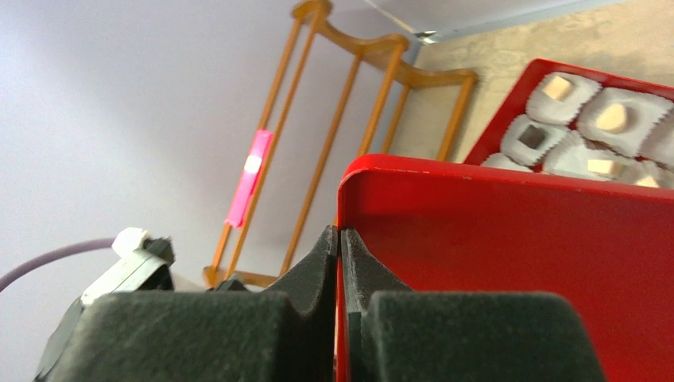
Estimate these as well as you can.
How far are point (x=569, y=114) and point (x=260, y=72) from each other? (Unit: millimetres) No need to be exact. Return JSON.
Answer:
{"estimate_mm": 516}
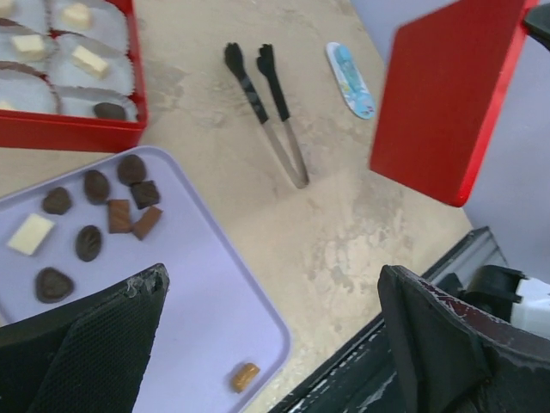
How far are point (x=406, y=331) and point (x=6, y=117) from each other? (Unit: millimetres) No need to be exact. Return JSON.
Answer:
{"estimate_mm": 374}
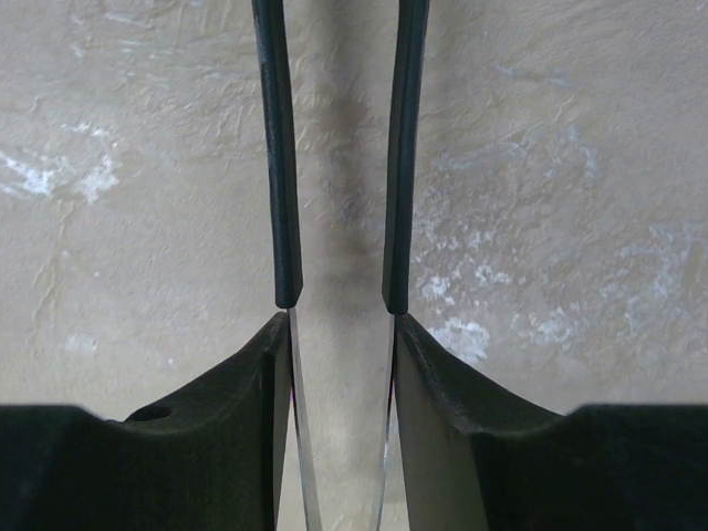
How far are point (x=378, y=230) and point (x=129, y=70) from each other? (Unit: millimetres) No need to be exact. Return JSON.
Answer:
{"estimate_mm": 93}
